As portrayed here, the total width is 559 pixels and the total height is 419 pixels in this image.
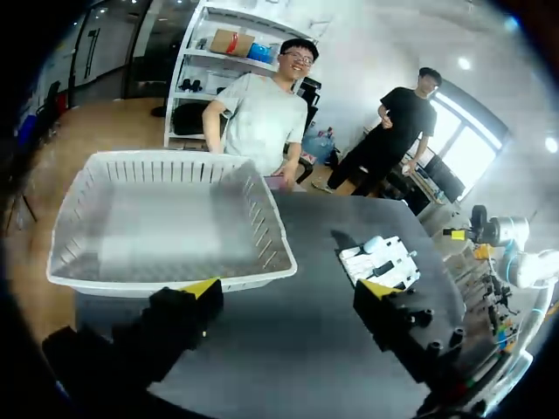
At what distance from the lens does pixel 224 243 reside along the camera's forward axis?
287mm

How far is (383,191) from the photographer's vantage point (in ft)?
6.826

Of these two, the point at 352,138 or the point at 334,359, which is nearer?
the point at 334,359

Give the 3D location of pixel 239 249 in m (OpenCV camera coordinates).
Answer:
(-0.079, 0.059, 0.291)

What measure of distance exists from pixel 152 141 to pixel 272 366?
7.148ft

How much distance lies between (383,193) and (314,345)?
7.327ft

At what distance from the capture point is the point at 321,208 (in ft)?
1.524

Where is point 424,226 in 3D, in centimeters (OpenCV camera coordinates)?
(206.7, 19.7, 220.2)

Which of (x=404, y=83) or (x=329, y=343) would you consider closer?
(x=329, y=343)

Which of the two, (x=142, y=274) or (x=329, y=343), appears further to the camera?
(x=329, y=343)

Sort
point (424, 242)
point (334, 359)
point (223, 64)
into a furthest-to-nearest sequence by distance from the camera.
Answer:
point (223, 64) → point (424, 242) → point (334, 359)

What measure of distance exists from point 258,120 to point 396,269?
2.828 feet

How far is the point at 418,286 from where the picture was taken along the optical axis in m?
0.415

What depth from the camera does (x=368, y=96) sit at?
2.184m

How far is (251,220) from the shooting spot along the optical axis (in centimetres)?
32.4

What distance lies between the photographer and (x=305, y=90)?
1771mm

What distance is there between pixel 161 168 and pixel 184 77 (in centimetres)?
182.5

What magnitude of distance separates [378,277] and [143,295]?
44.4 centimetres

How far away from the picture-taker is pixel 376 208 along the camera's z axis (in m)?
0.612

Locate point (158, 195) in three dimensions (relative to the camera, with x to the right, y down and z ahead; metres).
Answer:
(-0.240, -0.033, 0.280)

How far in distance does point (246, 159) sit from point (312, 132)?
2.094 m

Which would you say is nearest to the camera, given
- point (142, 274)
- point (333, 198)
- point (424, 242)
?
point (142, 274)

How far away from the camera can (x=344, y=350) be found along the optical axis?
9.00 inches
